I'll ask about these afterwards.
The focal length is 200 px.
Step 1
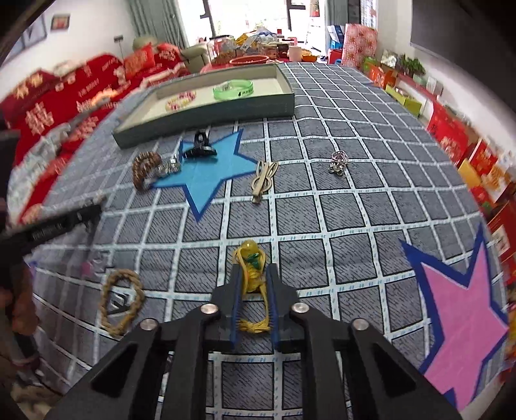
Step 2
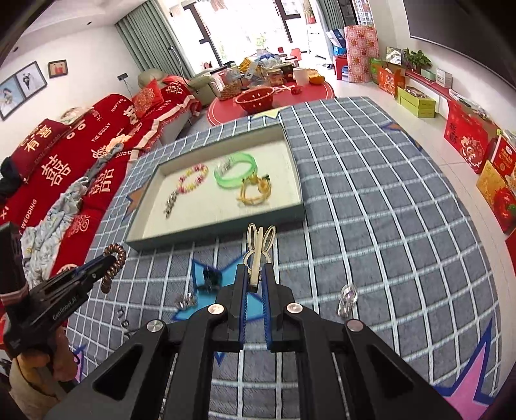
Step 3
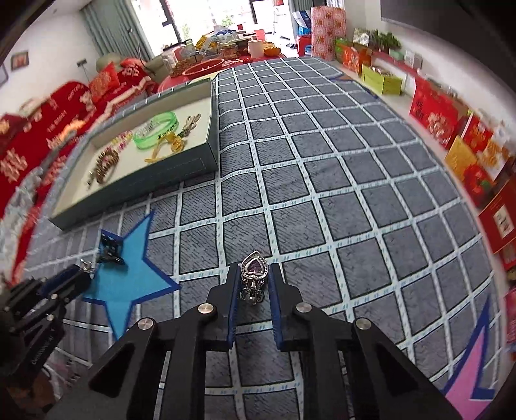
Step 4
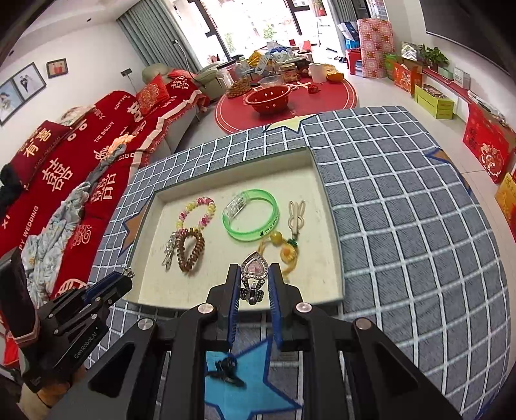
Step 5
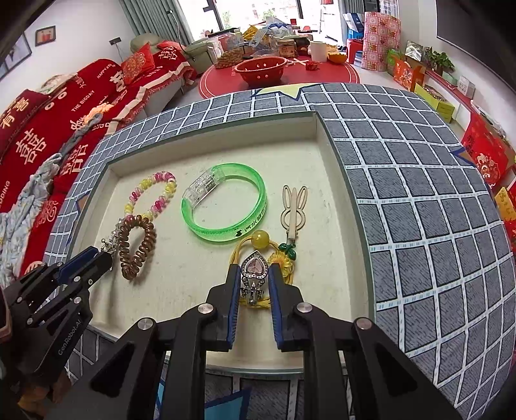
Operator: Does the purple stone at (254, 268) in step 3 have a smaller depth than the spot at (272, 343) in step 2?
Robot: no
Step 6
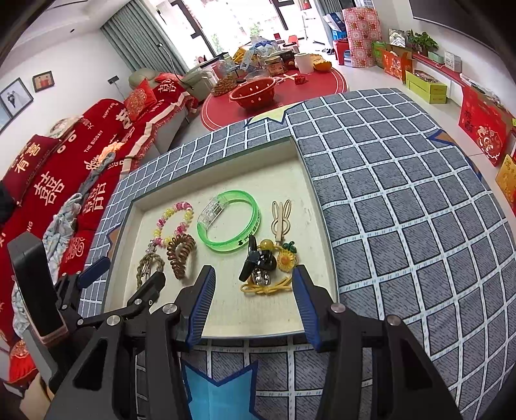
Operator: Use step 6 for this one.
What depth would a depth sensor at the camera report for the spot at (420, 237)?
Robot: about 135 millimeters
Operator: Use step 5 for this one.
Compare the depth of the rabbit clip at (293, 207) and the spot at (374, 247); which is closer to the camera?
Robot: the spot at (374, 247)
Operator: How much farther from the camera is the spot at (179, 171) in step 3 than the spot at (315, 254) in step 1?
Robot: 41 millimeters
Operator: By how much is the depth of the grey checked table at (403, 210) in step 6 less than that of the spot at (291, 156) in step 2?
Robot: 126 millimeters
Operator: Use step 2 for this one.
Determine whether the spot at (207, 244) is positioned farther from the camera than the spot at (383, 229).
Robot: yes
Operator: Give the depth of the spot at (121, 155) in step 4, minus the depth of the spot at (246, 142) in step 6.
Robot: 721 millimeters
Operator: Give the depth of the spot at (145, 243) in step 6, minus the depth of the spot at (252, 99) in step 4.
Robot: -410 millimeters
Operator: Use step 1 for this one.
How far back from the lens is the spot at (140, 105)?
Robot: about 308 millimeters
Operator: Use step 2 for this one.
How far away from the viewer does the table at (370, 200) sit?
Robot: about 225 millimeters
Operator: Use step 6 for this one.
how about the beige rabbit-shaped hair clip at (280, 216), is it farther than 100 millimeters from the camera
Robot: yes
